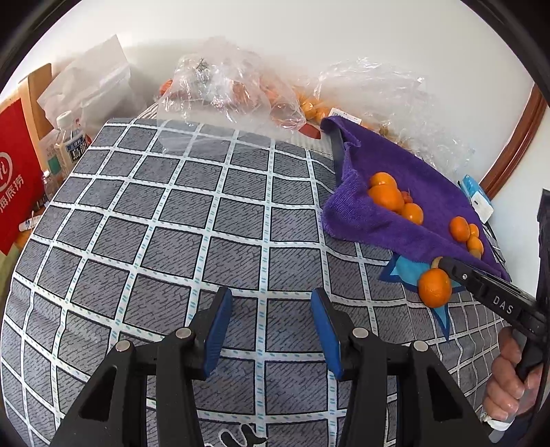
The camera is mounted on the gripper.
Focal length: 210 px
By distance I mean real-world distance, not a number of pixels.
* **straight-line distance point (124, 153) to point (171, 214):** 102 mm.
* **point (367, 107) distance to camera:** 326 mm.
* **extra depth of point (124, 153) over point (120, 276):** 57 mm.
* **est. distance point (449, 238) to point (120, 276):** 379 mm.
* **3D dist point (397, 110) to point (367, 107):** 79 mm.
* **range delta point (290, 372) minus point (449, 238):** -128 mm.
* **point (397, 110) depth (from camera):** 326 mm.
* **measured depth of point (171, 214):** 145 mm.
